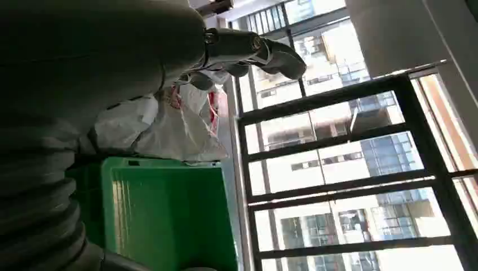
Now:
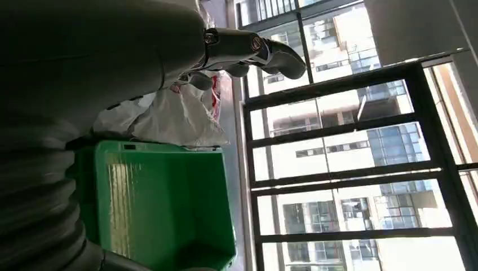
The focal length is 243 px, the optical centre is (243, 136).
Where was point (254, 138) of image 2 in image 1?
[249, 152]
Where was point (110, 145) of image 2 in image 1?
[115, 162]
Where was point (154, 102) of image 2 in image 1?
[156, 119]
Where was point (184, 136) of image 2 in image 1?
[185, 151]
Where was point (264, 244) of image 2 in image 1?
[263, 260]
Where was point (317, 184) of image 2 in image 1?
[314, 196]
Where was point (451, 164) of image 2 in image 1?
[444, 172]
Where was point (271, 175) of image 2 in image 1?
[268, 189]
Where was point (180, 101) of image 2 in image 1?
[181, 117]
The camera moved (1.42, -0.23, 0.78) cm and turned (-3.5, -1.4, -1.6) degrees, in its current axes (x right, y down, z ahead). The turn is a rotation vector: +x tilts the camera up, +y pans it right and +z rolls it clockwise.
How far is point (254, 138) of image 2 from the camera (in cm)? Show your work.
Same point in image 1: (249, 152)
Lens distortion: small
Without the rotation = (249, 152) rotated by (3.5, 1.4, 1.6) degrees = (255, 137)
Shift in x = 255 - 254 = 1 px, too small to triangulate
Depth: about 374.4 cm
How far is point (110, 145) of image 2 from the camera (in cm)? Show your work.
Same point in image 1: (115, 162)
Lens distortion: small
Without the rotation = (115, 162) rotated by (3.5, 1.4, 1.6) degrees = (123, 143)
Shift in x = 123 - 110 = 13 px
Pixels from centre = 123 - 243 = -120 px
Depth = (focal length * move right - pixels from centre * move ahead) / shift = (243 * 1.42 - (-120) * 0.78) / 13 = (345.06 - (-93.6)) / 13 = 438.66 / 13 = 33.7 cm
